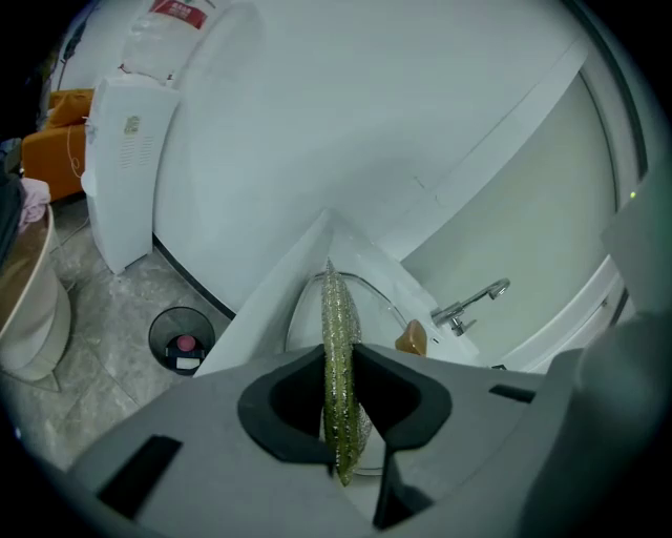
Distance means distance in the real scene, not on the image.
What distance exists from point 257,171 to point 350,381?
515 millimetres

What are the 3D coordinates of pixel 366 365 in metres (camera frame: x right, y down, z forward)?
(0.017, 0.058, 0.084)

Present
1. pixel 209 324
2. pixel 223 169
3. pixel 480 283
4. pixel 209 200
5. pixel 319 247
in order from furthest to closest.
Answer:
1. pixel 480 283
2. pixel 209 324
3. pixel 209 200
4. pixel 223 169
5. pixel 319 247

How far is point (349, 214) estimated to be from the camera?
1.347 ft

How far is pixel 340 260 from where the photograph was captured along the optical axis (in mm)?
345

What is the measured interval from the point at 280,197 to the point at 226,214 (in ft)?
0.740

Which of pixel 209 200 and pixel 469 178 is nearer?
pixel 469 178

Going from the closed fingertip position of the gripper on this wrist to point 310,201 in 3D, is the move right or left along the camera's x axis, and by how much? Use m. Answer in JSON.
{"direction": "left", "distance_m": 0.082}

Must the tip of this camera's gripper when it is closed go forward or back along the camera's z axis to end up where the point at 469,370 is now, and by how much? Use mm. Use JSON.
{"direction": "back", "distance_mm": 54}

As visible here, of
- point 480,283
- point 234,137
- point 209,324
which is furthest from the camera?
point 480,283

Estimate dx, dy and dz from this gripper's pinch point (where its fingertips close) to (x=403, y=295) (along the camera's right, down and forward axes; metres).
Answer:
(0.186, 0.029, 0.332)

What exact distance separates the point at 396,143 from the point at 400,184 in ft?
0.335

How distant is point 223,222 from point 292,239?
0.275 metres

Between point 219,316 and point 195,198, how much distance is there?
64.9 cm

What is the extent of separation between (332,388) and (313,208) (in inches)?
16.21

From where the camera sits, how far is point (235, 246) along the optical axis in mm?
512

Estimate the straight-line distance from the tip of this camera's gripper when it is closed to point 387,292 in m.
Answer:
0.312

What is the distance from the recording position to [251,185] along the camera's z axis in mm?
407

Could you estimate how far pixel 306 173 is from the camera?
376 mm

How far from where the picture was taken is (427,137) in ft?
0.950

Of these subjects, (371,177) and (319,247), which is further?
(371,177)

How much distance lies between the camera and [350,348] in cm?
9.7

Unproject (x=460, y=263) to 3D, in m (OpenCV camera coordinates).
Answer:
(0.519, -0.018, 0.573)

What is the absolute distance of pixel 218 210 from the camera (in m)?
0.459

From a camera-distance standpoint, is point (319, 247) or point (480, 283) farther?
point (480, 283)

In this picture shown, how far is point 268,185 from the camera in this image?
0.402 m

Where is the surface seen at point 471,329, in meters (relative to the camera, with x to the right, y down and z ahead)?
(0.787, 0.363, 0.730)
